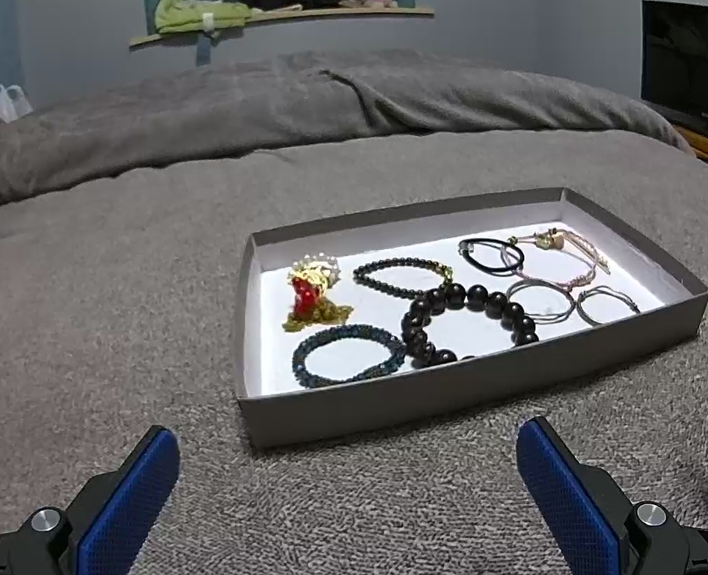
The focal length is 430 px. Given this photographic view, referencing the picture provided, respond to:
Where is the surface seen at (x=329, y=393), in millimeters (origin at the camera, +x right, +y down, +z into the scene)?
(-11, 45, 181)

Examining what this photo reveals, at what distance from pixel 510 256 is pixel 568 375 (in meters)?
0.14

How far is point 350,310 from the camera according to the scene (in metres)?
0.29

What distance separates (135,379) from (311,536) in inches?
6.20

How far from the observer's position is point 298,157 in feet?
2.10

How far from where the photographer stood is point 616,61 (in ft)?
5.24

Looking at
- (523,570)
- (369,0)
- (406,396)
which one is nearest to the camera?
(523,570)

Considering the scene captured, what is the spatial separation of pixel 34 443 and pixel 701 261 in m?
0.54

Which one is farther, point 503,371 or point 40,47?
point 40,47

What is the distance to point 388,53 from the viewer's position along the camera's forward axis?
4.019 ft

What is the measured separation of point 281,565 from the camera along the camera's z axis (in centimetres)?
14.0

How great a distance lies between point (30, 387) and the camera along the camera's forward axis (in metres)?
0.23

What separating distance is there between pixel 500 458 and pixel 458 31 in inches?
98.68

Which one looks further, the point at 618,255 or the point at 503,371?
the point at 618,255

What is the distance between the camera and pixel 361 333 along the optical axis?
26.5 cm

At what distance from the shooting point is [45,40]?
1.54 m

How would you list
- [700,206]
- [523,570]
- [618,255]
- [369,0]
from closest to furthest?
[523,570] < [618,255] < [700,206] < [369,0]

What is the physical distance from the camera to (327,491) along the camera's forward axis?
17.1 cm

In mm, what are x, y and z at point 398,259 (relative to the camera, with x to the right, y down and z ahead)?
(35, -22, 335)

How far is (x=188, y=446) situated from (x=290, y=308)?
0.417 ft

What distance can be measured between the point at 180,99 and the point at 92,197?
354 millimetres

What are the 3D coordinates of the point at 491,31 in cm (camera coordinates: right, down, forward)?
(80.4, -150.3, 210.7)

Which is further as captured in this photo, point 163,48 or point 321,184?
point 163,48
